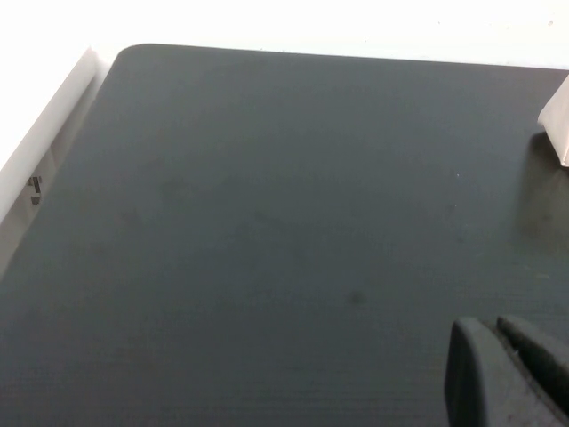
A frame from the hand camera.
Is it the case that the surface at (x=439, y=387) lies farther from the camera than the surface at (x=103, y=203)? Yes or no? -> No.
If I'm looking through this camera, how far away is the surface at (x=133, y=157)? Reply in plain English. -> The surface at (x=133, y=157) sits about 17.2 inches away.
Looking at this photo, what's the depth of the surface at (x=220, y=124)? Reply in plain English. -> Looks like 18.8 inches.
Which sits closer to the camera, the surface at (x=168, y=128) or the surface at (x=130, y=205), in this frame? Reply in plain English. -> Going with the surface at (x=130, y=205).
